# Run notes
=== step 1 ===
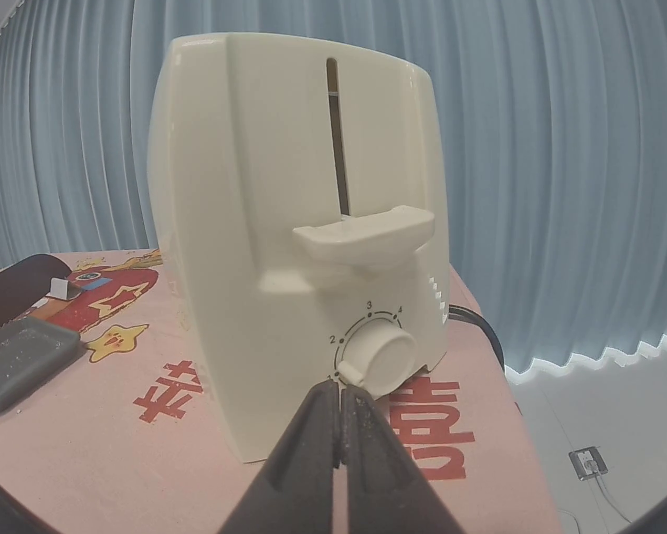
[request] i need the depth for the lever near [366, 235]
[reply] Close to 79 millimeters.
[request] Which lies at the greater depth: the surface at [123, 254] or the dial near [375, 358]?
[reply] the surface at [123, 254]
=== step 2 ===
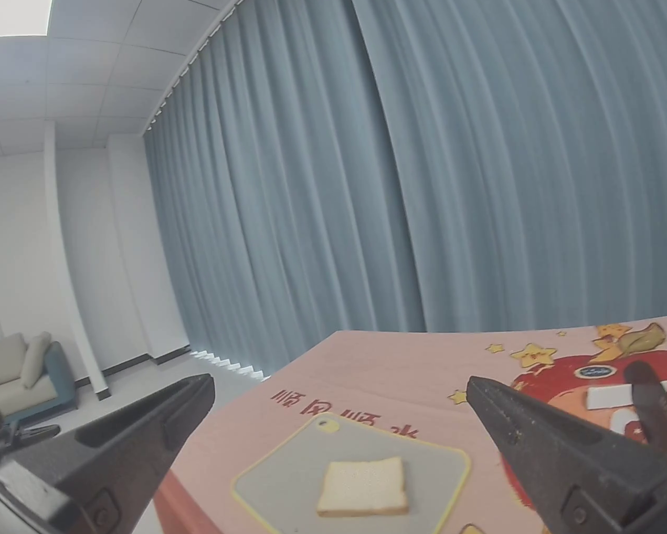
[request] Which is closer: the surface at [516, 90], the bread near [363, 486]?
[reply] The bread near [363, 486] is nearer.
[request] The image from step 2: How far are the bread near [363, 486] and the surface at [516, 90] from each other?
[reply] Somewhere around 1141 millimeters.
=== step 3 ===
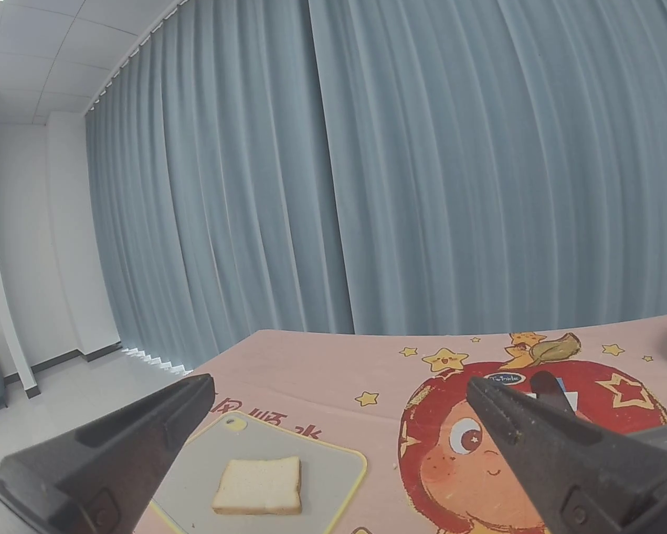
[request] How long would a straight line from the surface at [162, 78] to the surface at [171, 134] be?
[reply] 487 millimeters
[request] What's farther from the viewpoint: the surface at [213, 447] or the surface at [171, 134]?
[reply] The more distant is the surface at [171, 134].
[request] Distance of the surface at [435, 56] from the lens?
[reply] 802 millimeters, roughly.
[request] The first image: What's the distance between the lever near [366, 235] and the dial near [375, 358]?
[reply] That's roughly 45 millimeters.
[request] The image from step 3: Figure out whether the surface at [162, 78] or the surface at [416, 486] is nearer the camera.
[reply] I'd say the surface at [416, 486].
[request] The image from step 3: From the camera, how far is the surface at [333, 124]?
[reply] That's 1019 millimeters.
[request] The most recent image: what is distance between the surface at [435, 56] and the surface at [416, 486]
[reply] They're about 1198 millimeters apart.
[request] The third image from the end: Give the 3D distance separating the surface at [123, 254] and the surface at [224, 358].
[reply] 586 millimeters or so.
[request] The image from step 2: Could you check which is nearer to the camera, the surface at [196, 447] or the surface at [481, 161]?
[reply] The surface at [196, 447] sits closer.
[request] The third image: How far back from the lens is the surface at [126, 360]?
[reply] Roughly 2442 millimeters.
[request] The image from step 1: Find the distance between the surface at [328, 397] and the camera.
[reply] It's roughly 79 millimeters from the lens.
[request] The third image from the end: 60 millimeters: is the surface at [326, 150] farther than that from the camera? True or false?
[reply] True
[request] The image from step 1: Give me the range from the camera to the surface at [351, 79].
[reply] It's 86 millimeters away.
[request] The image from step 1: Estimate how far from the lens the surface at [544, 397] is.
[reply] That's 844 millimeters.
